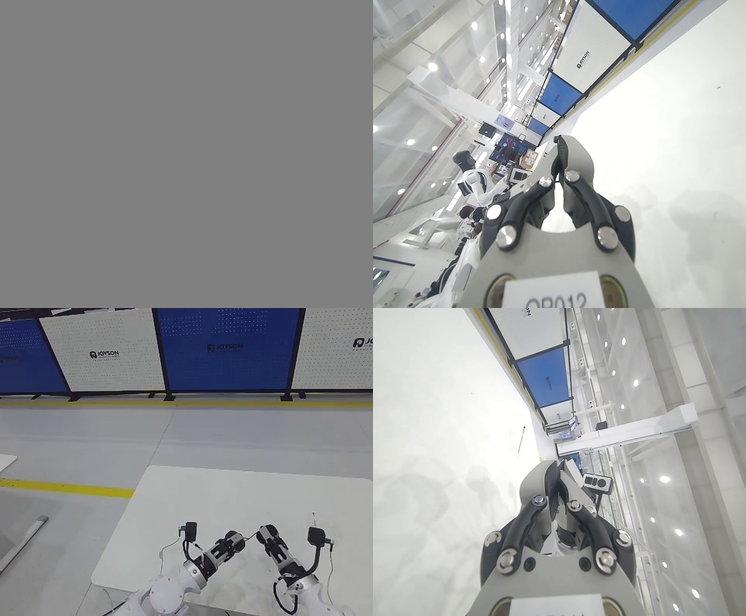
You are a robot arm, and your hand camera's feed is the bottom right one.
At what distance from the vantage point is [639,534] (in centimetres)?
409.8

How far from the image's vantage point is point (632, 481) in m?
4.201

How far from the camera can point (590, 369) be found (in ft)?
14.334

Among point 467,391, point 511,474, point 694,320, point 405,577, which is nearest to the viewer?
point 405,577

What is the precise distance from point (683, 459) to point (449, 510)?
3841 millimetres

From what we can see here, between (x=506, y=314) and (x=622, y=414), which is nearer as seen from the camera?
(x=506, y=314)

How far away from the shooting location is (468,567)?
0.613 ft

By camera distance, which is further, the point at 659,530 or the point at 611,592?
the point at 659,530

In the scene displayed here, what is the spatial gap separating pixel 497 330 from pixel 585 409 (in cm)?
303.6

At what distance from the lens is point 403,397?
0.150 m

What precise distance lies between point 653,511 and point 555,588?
15.244 feet

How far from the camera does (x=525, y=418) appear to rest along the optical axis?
1.899 ft

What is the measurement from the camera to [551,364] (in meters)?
1.780

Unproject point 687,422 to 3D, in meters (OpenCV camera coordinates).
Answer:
(2.353, -0.759, 2.325)

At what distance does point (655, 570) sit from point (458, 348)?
581.6 cm

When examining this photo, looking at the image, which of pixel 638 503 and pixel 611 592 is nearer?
pixel 611 592

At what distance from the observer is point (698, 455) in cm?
252.6

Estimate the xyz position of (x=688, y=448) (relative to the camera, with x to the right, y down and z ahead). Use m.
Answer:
(2.713, -0.325, 2.650)

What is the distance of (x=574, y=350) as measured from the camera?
3.862 metres

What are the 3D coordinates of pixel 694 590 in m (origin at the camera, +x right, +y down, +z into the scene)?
(3.101, 2.824, 2.906)

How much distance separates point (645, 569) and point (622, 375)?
583.8cm

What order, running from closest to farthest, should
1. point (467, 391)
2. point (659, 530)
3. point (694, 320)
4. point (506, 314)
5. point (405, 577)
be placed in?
point (405, 577) → point (467, 391) → point (506, 314) → point (694, 320) → point (659, 530)

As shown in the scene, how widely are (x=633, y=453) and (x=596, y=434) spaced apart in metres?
1.658
